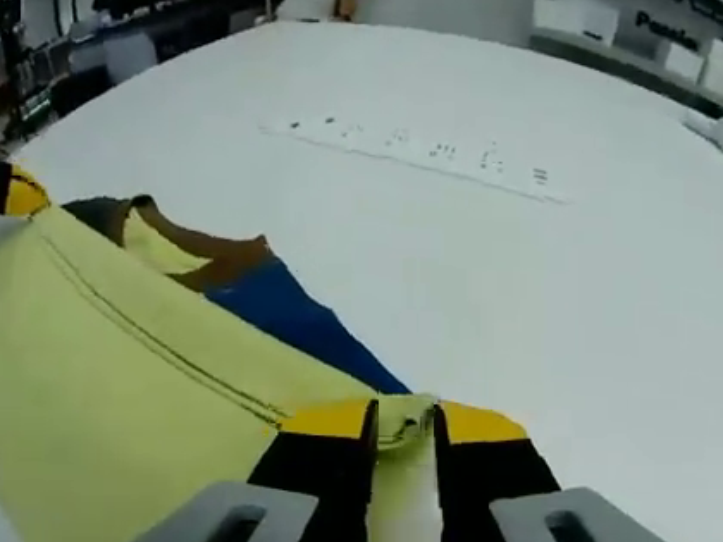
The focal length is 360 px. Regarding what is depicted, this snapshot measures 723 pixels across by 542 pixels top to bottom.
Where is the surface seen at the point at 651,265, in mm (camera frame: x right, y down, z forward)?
(203, 2, 198)

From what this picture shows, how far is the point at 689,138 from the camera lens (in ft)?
1.25

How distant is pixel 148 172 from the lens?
28.1cm

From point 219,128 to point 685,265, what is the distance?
1.454 feet

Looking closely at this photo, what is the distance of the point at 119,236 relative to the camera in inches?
8.45

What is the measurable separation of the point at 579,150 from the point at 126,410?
1.367 ft

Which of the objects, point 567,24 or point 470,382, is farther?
point 567,24

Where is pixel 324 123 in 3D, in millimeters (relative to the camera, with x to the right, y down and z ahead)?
(-38, -142, 330)

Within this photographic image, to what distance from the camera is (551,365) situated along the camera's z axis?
15.7 cm

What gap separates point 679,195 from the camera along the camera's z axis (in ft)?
0.85

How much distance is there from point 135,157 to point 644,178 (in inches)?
20.44

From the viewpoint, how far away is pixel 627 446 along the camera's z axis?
0.12 m

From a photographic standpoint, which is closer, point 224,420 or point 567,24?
point 224,420

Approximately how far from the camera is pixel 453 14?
6.126 feet

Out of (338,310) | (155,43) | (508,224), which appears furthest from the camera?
(155,43)

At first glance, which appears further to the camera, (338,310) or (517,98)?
(517,98)

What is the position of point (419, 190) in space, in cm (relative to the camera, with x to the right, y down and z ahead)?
(4.1, -5.8, 25.5)

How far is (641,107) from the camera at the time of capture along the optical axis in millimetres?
446

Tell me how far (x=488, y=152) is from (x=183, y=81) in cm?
46.8

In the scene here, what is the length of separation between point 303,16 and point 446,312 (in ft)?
6.77

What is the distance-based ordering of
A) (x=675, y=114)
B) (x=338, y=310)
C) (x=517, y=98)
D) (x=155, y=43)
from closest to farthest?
(x=338, y=310) → (x=517, y=98) → (x=675, y=114) → (x=155, y=43)

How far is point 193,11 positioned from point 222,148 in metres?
2.08

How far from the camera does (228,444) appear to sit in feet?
0.42
